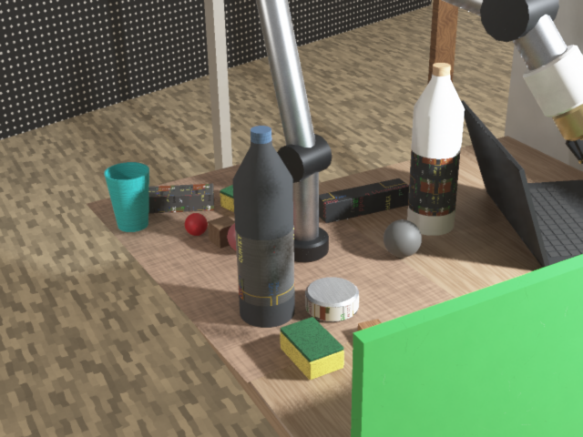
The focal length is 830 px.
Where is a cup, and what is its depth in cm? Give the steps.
Location: (129, 195)
Opposite edges: (126, 162), (126, 231)
Span in the image = 231 − 162 = 69 px
Real span ≈ 13.2 cm
Distance from the camera = focal length × real span / span in the image = 830 × 13.2 / 69 = 158.8 cm
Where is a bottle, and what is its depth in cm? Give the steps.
Location: (435, 155)
Opposite edges: (428, 234), (442, 62)
Span in the image = √((442 − 428)² + (234 − 62)²) = 173 px
Real span ≈ 31.6 cm
Distance from the camera = focal length × real span / span in the image = 830 × 31.6 / 173 = 151.6 cm
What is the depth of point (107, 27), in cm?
434.6
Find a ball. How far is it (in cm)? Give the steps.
Location: (402, 238)
Opposite edges: (383, 238), (421, 238)
Span in the image = 421 − 383 = 38 px
Real span ≈ 6.4 cm
Distance from the camera = focal length × real span / span in the image = 830 × 6.4 / 38 = 139.8 cm
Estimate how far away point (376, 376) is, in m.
0.833
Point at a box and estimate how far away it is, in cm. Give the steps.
Location: (363, 200)
Opposite edges: (360, 186), (366, 214)
Span in the image = √((366 − 360)² + (214 − 186)²) = 29 px
Real span ≈ 5.5 cm
Distance from the camera = focal length × real span / span in the image = 830 × 5.5 / 29 = 157.4 cm
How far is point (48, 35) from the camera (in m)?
4.115
